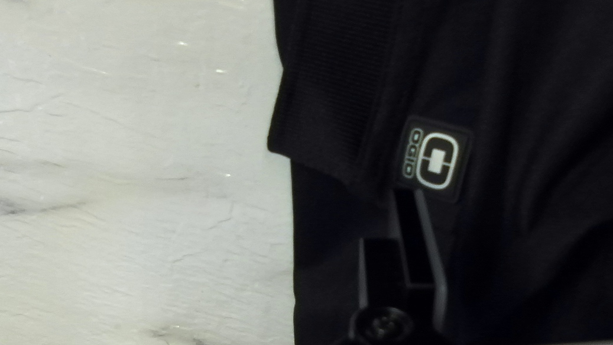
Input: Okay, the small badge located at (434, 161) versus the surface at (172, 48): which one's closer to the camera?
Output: The small badge located at (434, 161)
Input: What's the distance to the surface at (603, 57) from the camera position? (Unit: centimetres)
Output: 15.9 cm
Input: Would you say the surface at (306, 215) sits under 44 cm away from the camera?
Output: Yes
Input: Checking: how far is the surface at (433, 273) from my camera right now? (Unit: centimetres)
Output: 11.9 cm
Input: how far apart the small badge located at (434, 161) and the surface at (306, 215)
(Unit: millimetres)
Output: 51 mm
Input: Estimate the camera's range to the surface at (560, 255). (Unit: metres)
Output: 0.175 m
